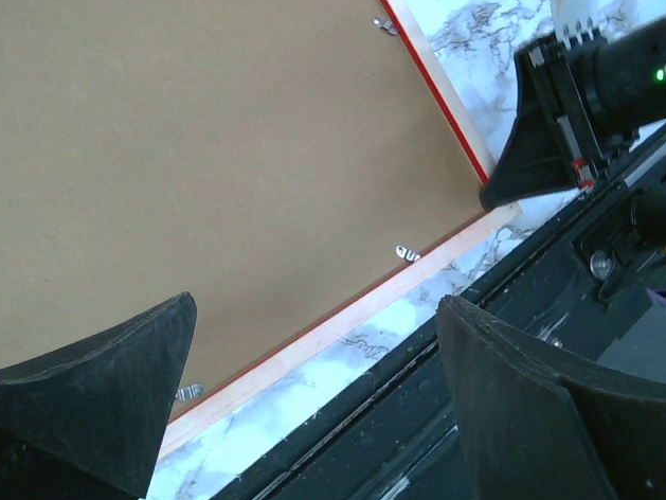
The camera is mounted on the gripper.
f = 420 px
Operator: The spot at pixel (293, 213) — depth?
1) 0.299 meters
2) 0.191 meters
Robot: 1
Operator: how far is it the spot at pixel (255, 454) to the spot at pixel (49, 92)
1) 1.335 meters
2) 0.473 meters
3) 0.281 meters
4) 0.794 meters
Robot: 3
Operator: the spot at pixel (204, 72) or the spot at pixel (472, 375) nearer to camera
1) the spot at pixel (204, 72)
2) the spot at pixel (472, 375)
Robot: 2
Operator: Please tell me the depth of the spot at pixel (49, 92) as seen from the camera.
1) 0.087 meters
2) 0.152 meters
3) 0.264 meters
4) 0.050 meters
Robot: 3
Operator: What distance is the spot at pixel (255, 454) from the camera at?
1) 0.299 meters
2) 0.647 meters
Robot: 1
